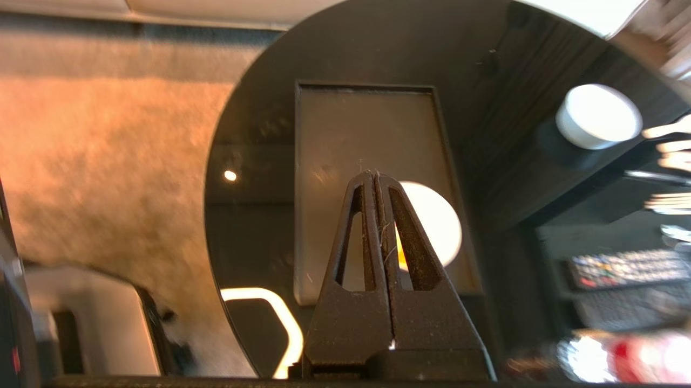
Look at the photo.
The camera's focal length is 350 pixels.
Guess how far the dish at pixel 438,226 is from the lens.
about 17.6 inches
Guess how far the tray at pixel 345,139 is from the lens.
about 21.8 inches
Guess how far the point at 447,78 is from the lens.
about 25.1 inches
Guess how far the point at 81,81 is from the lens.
about 43.6 inches
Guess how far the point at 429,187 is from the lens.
about 20.7 inches
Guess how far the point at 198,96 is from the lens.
about 43.6 inches
